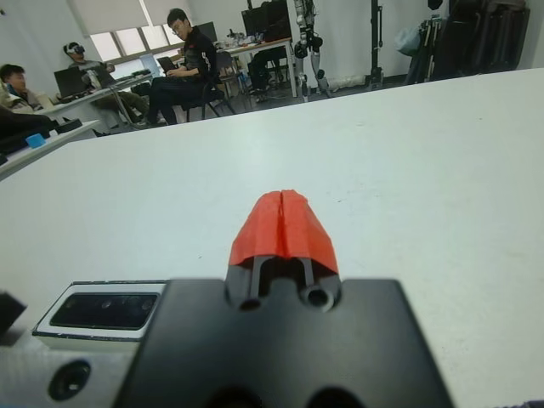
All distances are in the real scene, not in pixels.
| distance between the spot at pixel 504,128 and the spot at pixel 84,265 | 20.7 inches |
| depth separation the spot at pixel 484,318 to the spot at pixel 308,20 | 94.9 inches |
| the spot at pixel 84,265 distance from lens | 10.6 inches |
